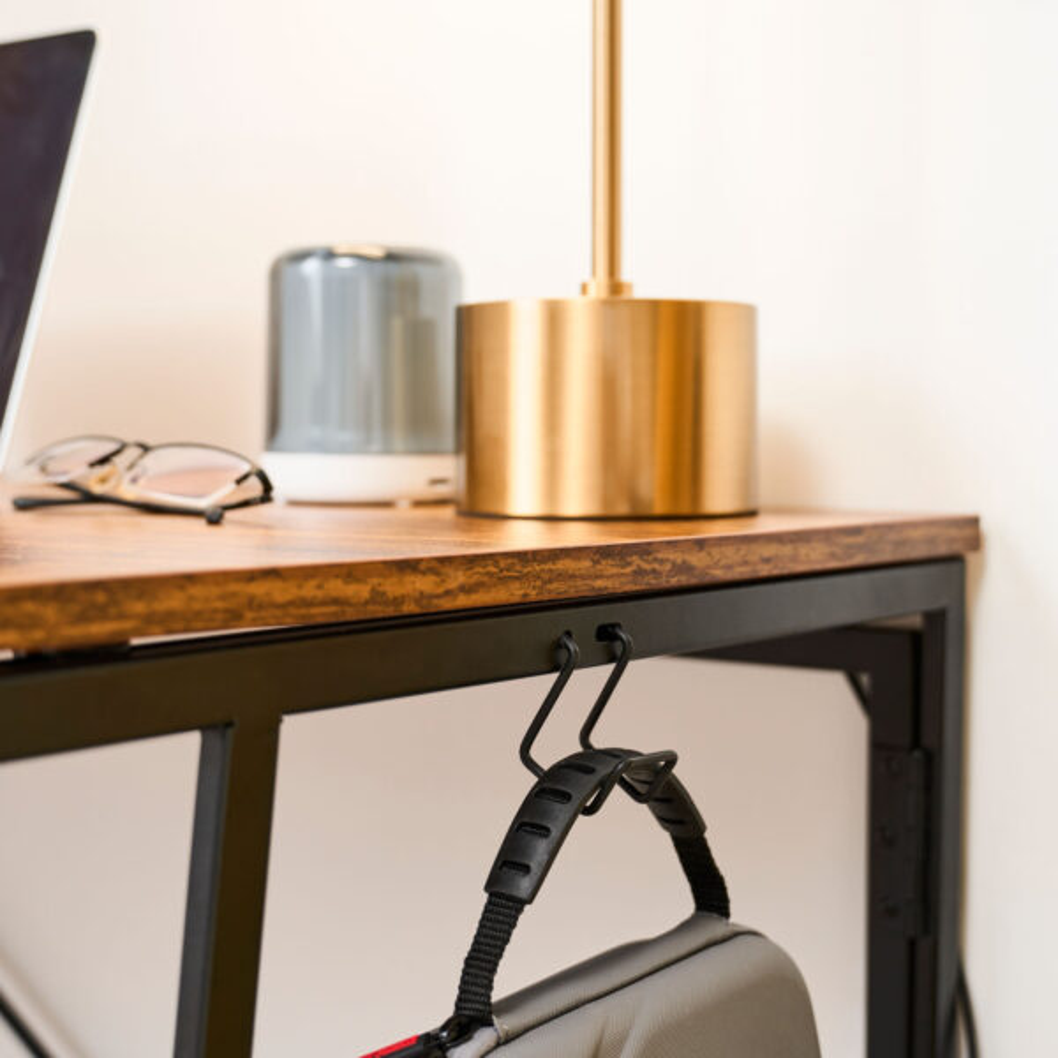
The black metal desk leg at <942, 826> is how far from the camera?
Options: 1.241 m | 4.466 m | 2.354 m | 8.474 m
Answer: 1.241 m
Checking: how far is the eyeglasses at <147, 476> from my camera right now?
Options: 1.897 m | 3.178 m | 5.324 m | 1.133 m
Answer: 1.133 m
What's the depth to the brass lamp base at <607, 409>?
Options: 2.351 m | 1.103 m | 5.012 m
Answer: 1.103 m
